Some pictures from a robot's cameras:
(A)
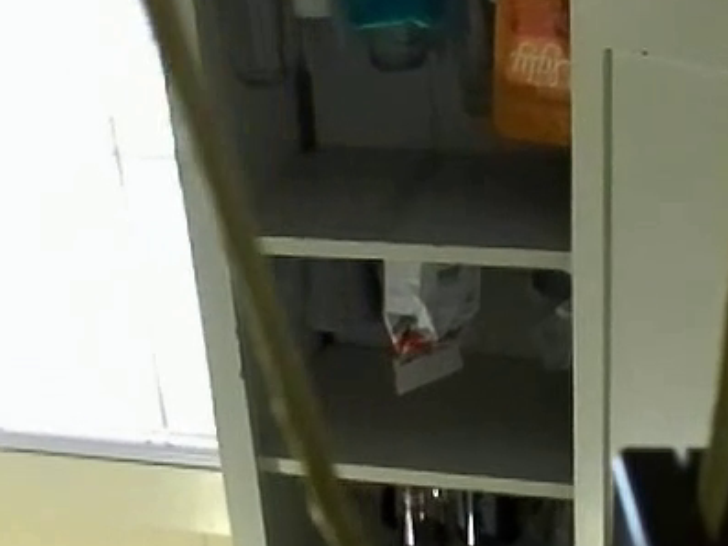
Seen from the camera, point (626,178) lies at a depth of 1.30 metres.
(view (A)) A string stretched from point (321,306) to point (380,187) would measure 0.17 metres.
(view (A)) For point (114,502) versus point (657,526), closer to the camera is point (657,526).
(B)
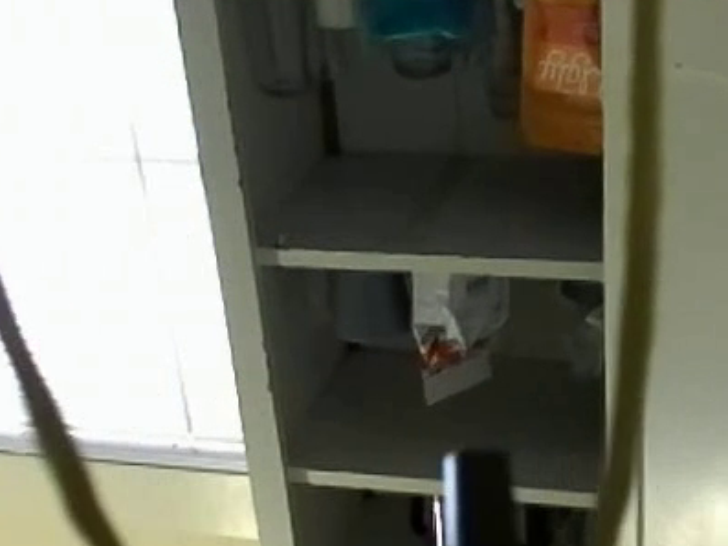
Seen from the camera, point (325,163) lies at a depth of 1.74 metres.
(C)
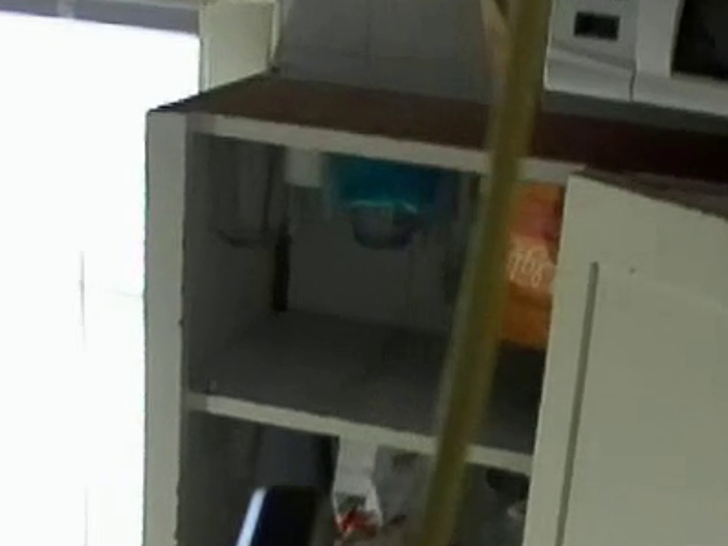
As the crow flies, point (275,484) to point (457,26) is 0.59 metres.
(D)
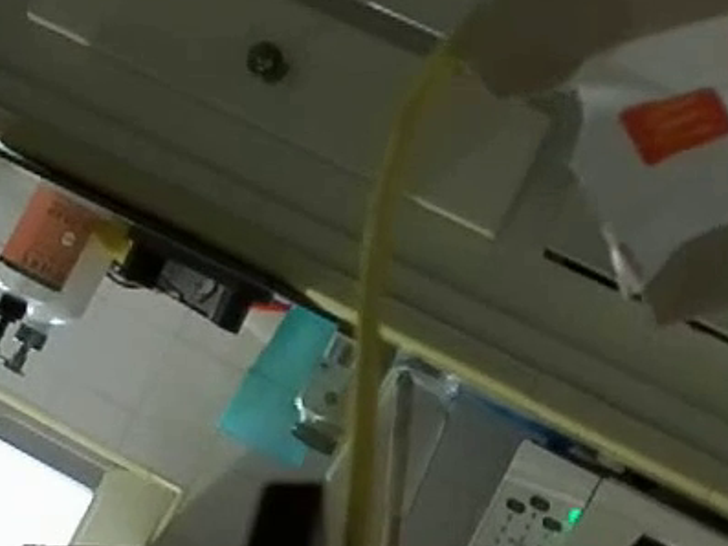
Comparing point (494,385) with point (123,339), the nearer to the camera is point (494,385).
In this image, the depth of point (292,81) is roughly 1.13 metres.
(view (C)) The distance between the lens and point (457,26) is 1.58 metres.
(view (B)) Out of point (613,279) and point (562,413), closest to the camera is point (613,279).
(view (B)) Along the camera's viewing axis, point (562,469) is 1.59 metres out.
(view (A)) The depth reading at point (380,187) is 1.66 metres.
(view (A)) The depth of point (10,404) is 2.23 metres.
